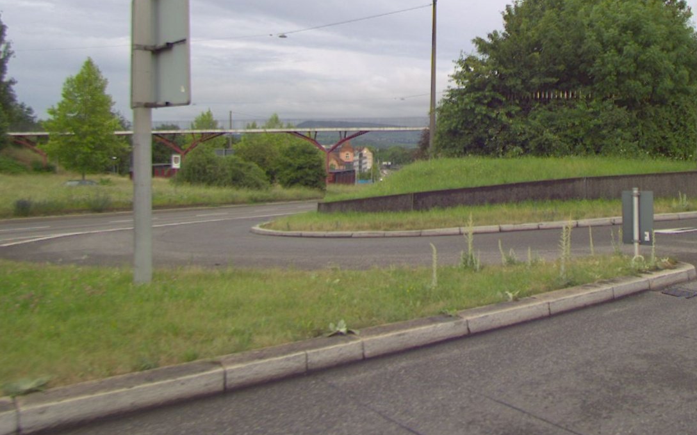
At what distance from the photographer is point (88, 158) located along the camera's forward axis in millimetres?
70534

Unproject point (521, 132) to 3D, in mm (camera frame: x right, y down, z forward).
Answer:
(7300, -3439, 26006)

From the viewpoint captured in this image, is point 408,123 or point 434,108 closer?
point 434,108

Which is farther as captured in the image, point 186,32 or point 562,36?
point 562,36

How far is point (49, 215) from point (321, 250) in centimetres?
2166

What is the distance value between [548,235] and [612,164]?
7.94 meters

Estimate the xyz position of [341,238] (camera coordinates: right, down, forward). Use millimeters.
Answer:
(-143, 519, 16561)

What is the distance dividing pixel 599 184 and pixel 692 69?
1108 cm

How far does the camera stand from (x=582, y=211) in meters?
16.3

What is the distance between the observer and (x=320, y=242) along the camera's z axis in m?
15.5

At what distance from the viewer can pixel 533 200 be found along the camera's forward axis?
1785cm

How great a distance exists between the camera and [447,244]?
44.6 feet

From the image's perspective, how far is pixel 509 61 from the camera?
26.9 metres

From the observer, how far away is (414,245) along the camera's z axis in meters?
13.4

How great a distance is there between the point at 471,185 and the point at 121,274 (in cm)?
1139

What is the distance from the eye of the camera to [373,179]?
2418 centimetres

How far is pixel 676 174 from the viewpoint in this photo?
18570 millimetres

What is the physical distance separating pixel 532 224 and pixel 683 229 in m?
3.57

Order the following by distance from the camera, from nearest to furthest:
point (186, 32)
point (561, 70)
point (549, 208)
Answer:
point (186, 32) → point (549, 208) → point (561, 70)

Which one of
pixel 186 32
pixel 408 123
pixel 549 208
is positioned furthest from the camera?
pixel 408 123

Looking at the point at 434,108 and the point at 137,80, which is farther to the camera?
the point at 434,108

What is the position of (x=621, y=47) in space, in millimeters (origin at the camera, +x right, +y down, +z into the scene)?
(11370, -6797, 24839)

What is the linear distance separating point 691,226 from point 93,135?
218 ft
